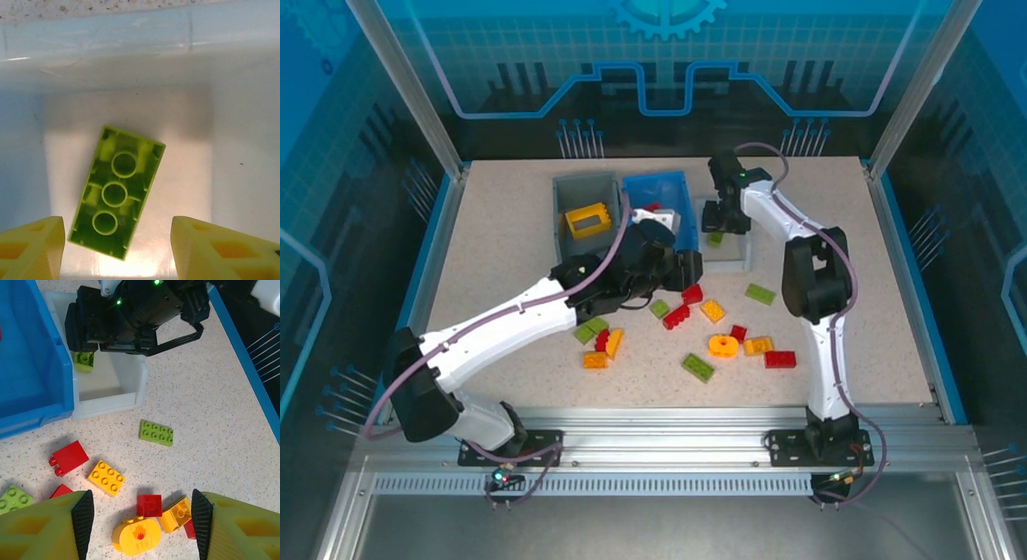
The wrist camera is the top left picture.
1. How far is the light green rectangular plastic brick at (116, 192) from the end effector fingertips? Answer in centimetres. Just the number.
2.7
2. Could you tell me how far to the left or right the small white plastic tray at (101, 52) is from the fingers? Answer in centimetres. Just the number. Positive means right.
-0.4
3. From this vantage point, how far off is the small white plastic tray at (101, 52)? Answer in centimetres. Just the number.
5.8
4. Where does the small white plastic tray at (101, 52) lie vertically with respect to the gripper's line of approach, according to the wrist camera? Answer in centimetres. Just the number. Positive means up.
+6.7
